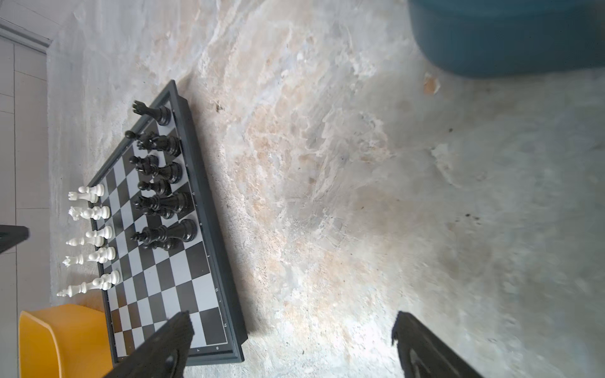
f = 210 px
### Tell me how far into the scene the point at <187, 267> sits, measured from the camera. Roughly is fine.
20 cm

### How far is it from the point at <252, 34> over to the point at <147, 155>? Roughly is fine.
16 cm

### Which of these two is further from the camera: the point at <147, 155>, the point at <487, 61>?
the point at <147, 155>

### whats closer to the camera the point at <452, 229> or the point at <252, 34>
the point at <452, 229>

### Give the depth of the point at <430, 237> relative to the camera. Roughly is fine.
12 cm

### What's the straight distance from the point at <487, 61> over to the point at <187, 267>? Roughly is fine.
24 cm

